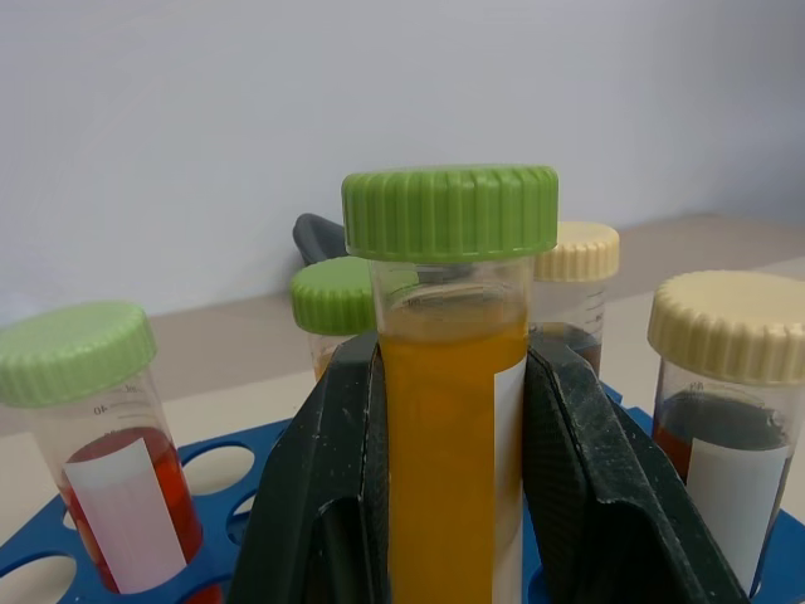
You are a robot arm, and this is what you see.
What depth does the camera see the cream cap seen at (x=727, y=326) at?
0.109 metres
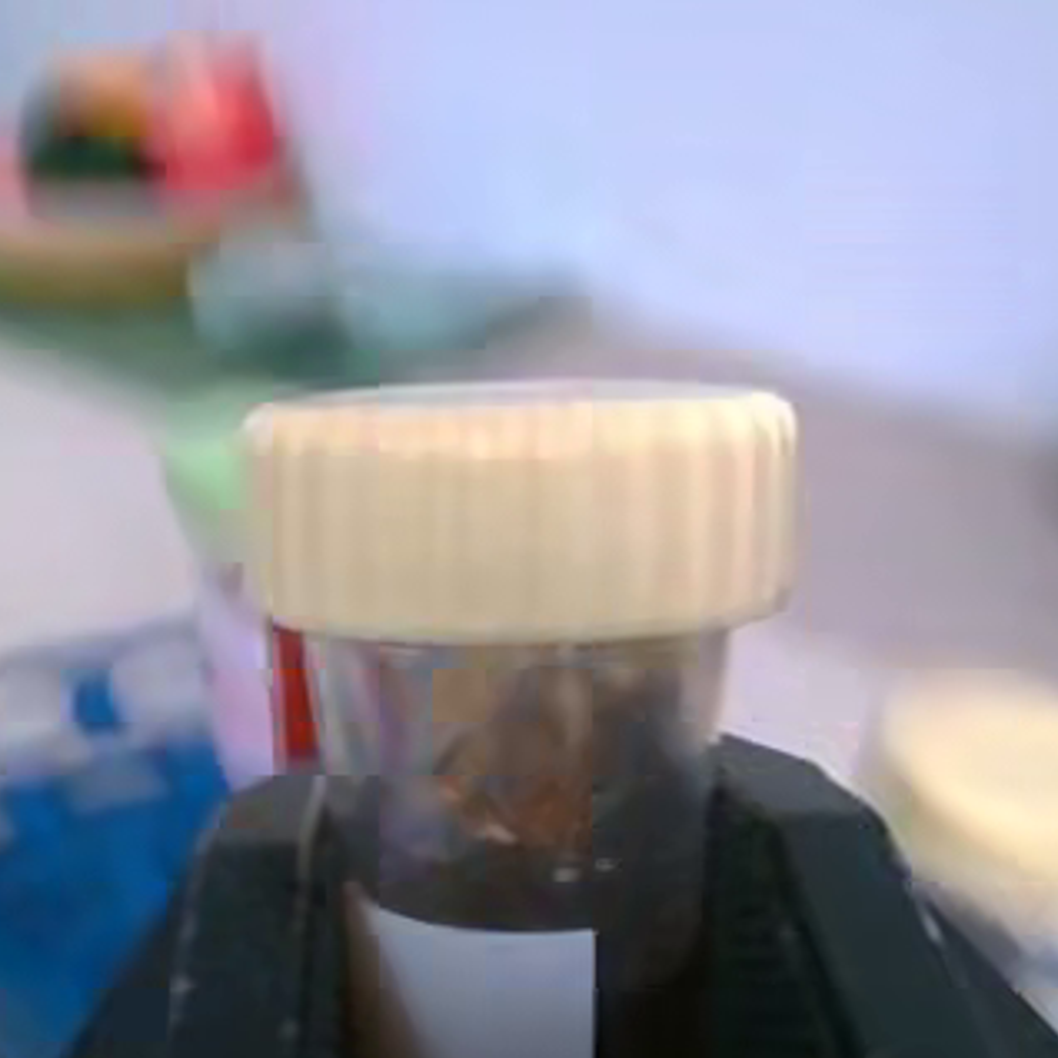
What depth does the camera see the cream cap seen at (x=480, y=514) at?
0.068 metres
